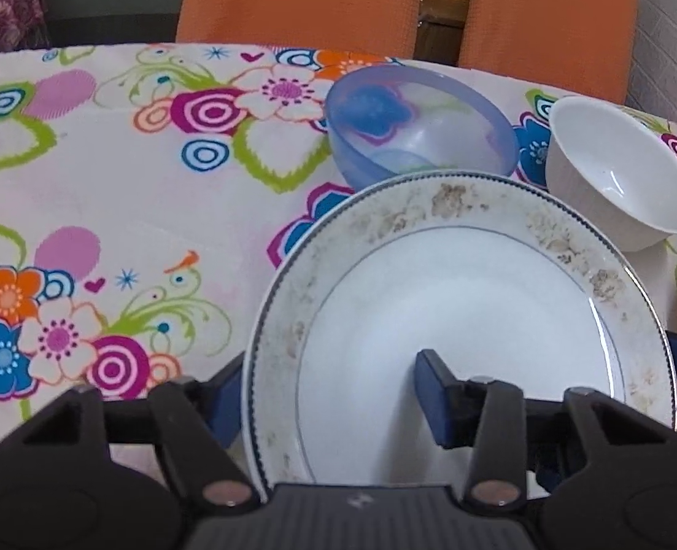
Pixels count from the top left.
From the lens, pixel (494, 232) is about 165 millimetres away.
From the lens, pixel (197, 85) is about 277 millimetres away.
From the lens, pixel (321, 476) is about 129 millimetres away.
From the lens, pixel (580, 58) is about 724 millimetres away.
